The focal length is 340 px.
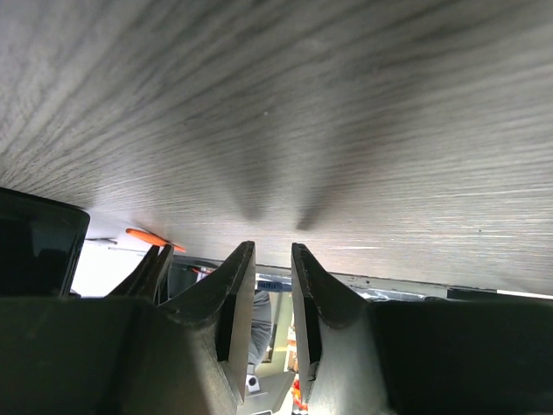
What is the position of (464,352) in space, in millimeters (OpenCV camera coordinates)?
(18, 14, 32)

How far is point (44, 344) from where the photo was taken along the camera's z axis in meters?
0.032

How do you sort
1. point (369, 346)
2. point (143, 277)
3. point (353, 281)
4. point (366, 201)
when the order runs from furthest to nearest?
1. point (353, 281)
2. point (143, 277)
3. point (366, 201)
4. point (369, 346)

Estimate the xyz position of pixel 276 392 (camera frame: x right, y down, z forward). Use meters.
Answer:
(0.002, 0.588, 1.081)

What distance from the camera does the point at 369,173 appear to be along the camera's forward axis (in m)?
0.068

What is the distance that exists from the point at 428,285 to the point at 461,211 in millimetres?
266

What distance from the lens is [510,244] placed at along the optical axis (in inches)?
4.20

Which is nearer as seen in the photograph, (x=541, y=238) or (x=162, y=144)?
(x=162, y=144)

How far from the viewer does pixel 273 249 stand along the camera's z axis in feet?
0.764

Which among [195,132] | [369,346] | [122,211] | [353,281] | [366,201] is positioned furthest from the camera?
[353,281]

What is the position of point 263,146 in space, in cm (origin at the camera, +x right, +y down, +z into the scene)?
(-0.2, -1.1, 6.3)

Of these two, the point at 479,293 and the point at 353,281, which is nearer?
the point at 479,293

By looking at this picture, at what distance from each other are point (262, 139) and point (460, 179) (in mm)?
37

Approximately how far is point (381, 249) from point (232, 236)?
0.088 metres

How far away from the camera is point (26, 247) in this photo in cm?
17.3

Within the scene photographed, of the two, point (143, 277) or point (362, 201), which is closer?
point (362, 201)

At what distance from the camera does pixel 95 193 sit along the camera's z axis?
142mm

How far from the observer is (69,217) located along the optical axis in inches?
7.22

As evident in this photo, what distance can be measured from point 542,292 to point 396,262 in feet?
0.383

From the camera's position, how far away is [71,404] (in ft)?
0.095

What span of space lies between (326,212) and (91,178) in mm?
78

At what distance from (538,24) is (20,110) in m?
0.081

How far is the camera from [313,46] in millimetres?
35
